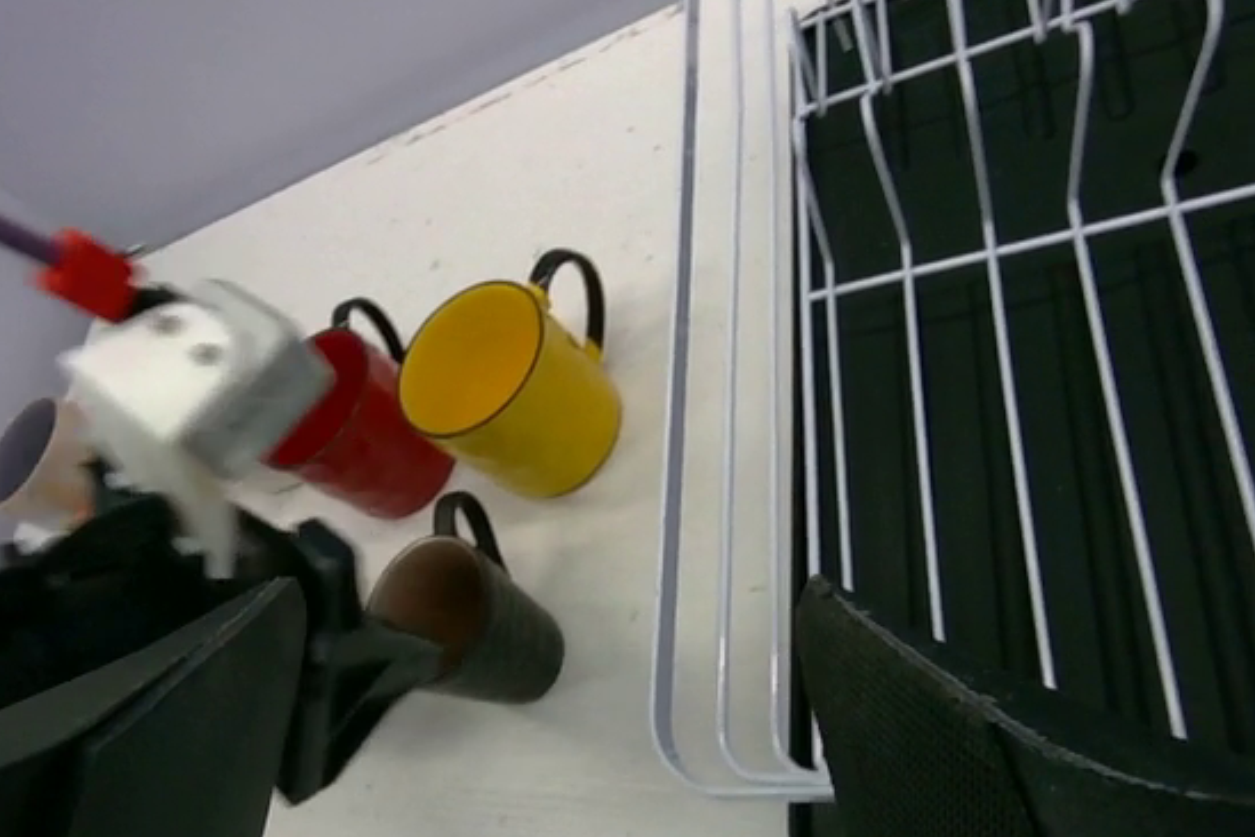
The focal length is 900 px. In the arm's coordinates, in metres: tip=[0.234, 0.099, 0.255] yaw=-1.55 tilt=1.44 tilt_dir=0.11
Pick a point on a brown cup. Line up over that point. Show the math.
Brown cup: at (446, 591)
Going straight down, the gripper lands at: (917, 815)
Offset right in the image ≈ -0.175 m
Offset up in the image ≈ 0.107 m
Image right, in the arm's axes = (cos(yaw), sin(yaw)) = (cos(-1.55), sin(-1.55)) = (0.021, -1.000)
Image up, in the arm's axes = (-sin(yaw), cos(yaw)) = (1.000, 0.021)
Move = offset right × image right + offset up × image up = -0.175 × (0.021, -1.000) + 0.107 × (1.000, 0.021) = (0.103, 0.177) m
Goal = tip + move = (0.234, 0.099) + (0.103, 0.177) = (0.337, 0.276) m
Distance to move = √(0.103² + 0.177²) = 0.205 m
Lined up already (within 0.02 m)? 0.205 ≥ 0.02, so no
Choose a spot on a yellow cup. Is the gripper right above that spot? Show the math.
Yellow cup: at (531, 440)
Going straight down, the gripper lands at: (917, 815)
Offset right in the image ≈ -0.129 m
Offset up in the image ≈ 0.175 m
Image right, in the arm's axes = (cos(yaw), sin(yaw)) = (cos(-1.55), sin(-1.55)) = (0.021, -1.000)
Image up, in the arm's axes = (-sin(yaw), cos(yaw)) = (1.000, 0.021)
Move = offset right × image right + offset up × image up = -0.129 × (0.021, -1.000) + 0.175 × (1.000, 0.021) = (0.172, 0.133) m
Goal = tip + move = (0.234, 0.099) + (0.172, 0.133) = (0.406, 0.232) m
Distance to move = √(0.172² + 0.133²) = 0.217 m
Lined up (within 0.02 m)? 0.217 ≥ 0.02, so no
